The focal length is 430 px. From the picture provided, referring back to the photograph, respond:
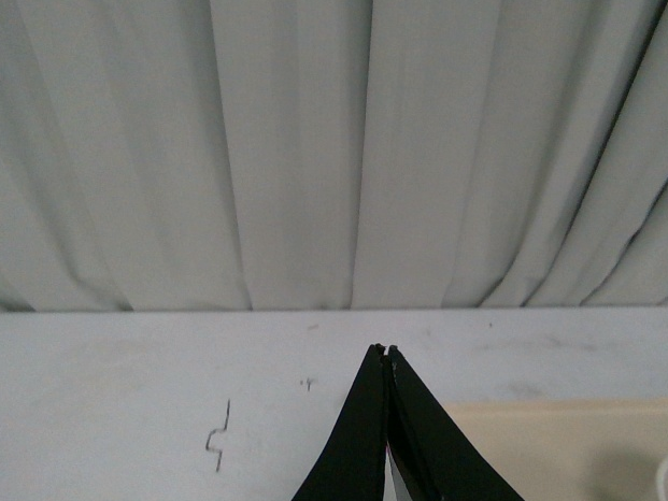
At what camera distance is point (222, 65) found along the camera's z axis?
33.2 cm

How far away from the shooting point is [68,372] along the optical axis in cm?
44.4

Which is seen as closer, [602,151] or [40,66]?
[40,66]

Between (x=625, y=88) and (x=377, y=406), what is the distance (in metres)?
0.42

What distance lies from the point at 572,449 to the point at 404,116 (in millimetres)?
323

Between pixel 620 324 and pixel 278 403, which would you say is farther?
pixel 620 324

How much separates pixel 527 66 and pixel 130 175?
1.161 ft

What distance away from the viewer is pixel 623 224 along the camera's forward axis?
1.438 feet

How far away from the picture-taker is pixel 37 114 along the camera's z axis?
36.7 cm

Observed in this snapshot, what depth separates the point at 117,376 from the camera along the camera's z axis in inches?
17.33

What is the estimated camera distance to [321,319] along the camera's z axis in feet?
1.71

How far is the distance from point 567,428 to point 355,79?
0.36m

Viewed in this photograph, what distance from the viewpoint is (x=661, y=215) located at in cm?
43.6

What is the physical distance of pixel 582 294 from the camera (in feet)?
1.70

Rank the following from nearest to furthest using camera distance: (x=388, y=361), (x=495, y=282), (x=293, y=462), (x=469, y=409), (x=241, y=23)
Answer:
(x=388, y=361), (x=241, y=23), (x=293, y=462), (x=469, y=409), (x=495, y=282)

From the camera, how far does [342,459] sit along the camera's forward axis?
0.07m

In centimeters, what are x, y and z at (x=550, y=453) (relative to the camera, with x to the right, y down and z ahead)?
(18.8, 17.7, 36.7)

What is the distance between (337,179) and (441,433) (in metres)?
0.34

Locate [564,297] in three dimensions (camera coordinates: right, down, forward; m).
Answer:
(0.283, 0.058, 0.523)

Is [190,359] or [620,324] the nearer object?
[190,359]

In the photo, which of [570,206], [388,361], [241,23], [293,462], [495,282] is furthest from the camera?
[495,282]

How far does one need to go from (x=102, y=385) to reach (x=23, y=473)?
96mm

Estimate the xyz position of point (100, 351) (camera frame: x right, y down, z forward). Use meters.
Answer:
(-0.259, 0.112, 0.472)
